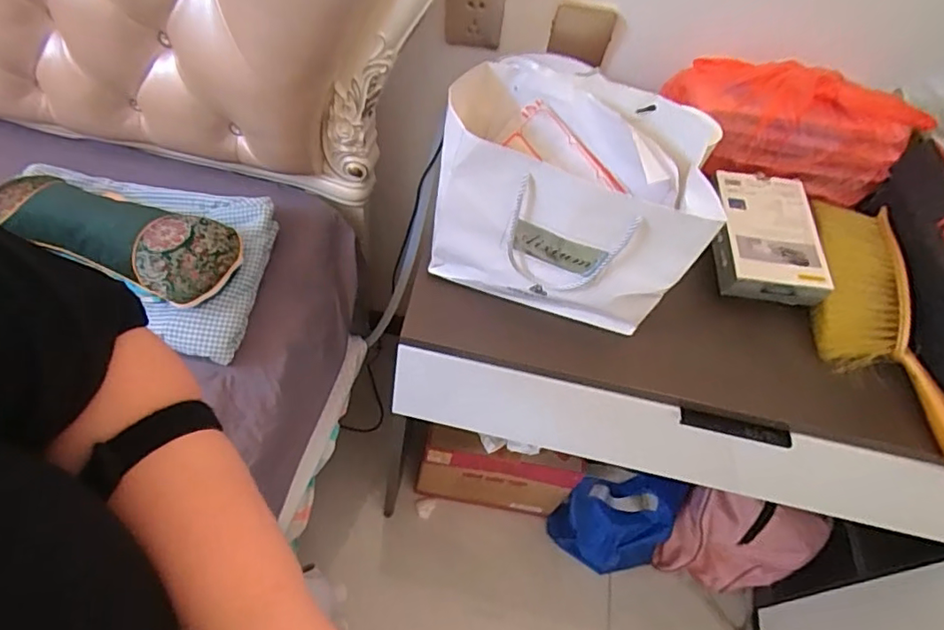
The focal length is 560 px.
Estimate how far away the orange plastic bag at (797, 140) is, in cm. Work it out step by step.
Opposite edges: (660, 90), (906, 149)
Real size ~ 34.1 cm
Size in pixels = sqrt((906 - 660)**2 + (149 - 90)**2) = 253 px
Depth = focal length * real size / size in pixels = 560 * 34.1 / 253 = 75.5 cm
